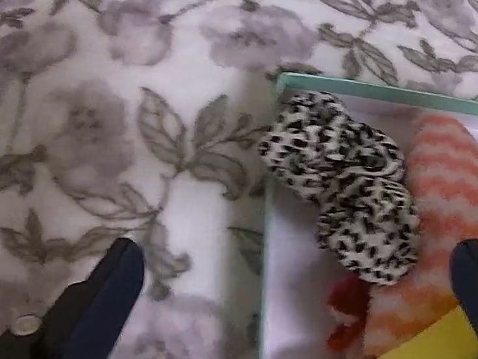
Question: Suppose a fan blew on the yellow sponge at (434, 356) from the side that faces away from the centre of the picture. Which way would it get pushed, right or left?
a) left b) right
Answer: a

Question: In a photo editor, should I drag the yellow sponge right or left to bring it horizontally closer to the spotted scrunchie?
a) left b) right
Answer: a

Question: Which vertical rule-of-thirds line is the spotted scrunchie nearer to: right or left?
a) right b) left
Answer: a

